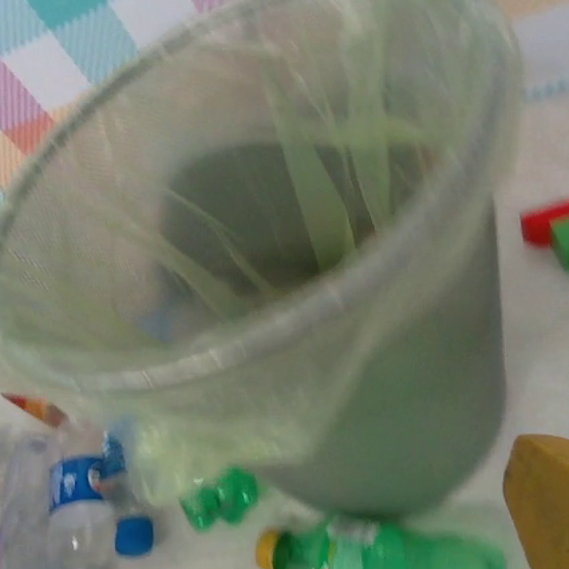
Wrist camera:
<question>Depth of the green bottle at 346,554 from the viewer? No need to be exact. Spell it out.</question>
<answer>Thirty-two centimetres.</answer>
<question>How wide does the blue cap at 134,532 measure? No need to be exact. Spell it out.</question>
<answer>Three centimetres.</answer>
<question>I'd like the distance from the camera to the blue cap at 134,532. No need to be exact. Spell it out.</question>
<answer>Forty-one centimetres.</answer>
